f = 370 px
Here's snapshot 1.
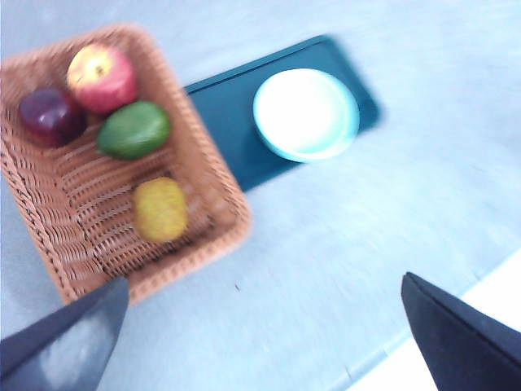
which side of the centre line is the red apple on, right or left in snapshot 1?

Left.

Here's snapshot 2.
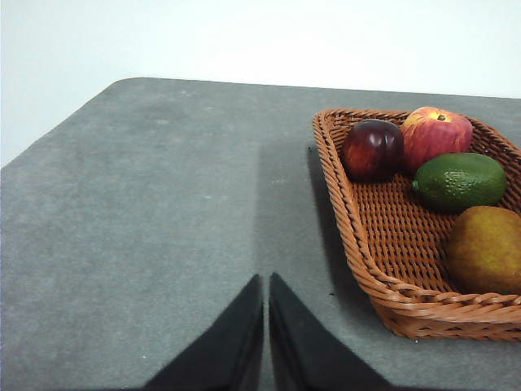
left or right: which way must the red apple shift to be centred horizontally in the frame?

Left.

